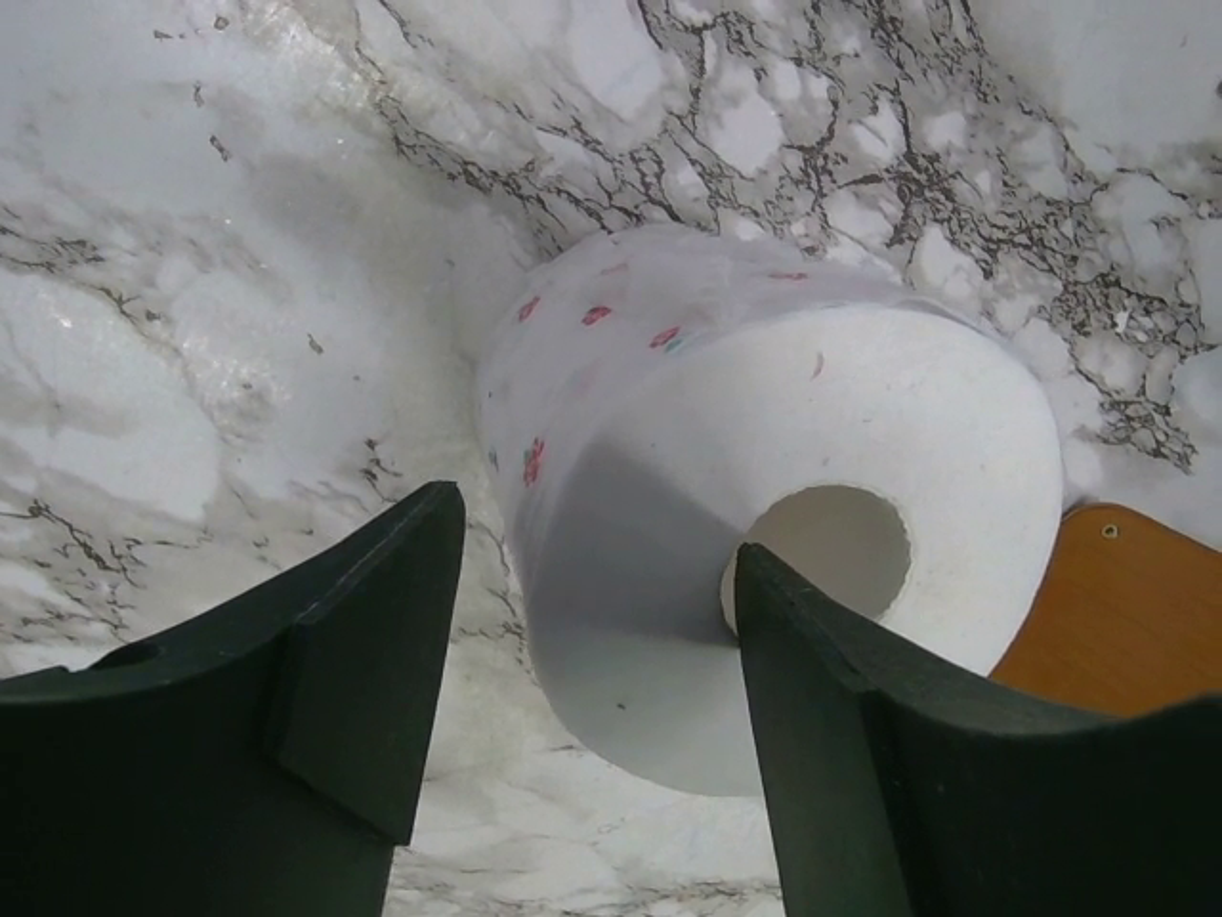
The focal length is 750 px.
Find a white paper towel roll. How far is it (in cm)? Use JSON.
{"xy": [680, 381], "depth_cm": 11.9}
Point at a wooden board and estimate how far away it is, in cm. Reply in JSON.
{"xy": [1121, 631], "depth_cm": 26.8}
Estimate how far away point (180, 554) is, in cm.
22.4
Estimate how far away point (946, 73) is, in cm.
22.9
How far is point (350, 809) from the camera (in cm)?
9.9
